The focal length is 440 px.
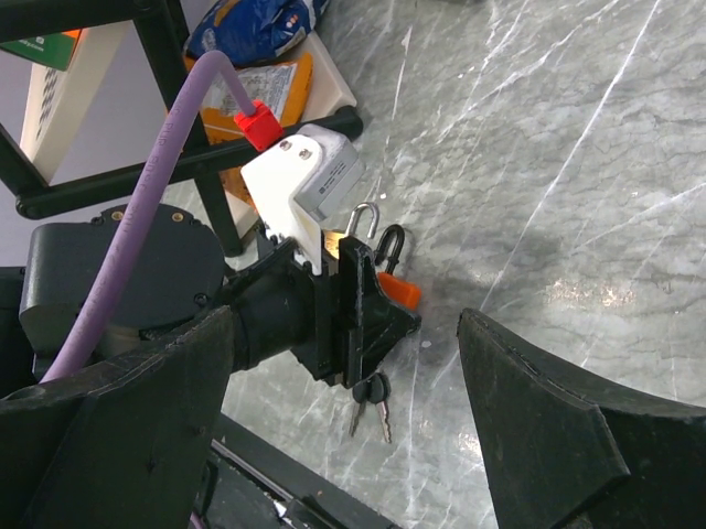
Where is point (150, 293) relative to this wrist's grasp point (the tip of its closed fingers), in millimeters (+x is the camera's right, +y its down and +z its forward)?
(-70, -7, 4)

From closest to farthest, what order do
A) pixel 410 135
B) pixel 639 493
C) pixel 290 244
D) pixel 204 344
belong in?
pixel 639 493 < pixel 204 344 < pixel 290 244 < pixel 410 135

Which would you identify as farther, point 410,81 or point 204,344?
point 410,81

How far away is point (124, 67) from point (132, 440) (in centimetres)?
82.1

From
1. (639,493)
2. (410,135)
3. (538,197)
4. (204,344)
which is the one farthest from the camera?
(410,135)

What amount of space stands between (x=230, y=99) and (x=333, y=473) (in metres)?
0.396

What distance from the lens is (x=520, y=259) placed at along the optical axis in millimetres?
299

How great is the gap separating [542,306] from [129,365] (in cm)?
25.2

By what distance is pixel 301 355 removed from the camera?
0.917 ft

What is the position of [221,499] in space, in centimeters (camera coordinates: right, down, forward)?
(-15.0, 25.5, 46.0)

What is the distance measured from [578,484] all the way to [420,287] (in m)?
0.284

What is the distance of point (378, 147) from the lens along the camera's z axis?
1.369ft

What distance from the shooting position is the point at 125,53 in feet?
2.379

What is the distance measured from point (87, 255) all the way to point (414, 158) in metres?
0.287

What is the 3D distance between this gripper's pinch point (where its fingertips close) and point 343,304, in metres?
0.115

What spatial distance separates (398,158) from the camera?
1.301 ft

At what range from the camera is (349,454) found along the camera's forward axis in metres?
0.361

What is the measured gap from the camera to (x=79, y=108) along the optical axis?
35.1 centimetres

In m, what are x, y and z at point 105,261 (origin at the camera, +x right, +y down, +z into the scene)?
(-0.085, 0.000, 0.143)

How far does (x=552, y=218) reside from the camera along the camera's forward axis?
0.290 meters

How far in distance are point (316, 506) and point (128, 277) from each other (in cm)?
31.1

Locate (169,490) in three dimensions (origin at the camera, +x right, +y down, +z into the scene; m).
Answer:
(-0.044, 0.053, 0.099)

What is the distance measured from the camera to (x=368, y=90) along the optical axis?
0.446 metres

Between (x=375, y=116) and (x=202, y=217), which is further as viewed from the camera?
(x=202, y=217)

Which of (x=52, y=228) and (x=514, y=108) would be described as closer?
(x=52, y=228)

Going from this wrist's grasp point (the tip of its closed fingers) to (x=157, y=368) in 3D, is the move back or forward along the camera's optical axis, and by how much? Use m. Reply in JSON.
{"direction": "back", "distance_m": 0.057}

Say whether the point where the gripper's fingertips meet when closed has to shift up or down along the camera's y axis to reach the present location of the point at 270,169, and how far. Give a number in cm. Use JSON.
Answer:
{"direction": "up", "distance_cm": 6.6}
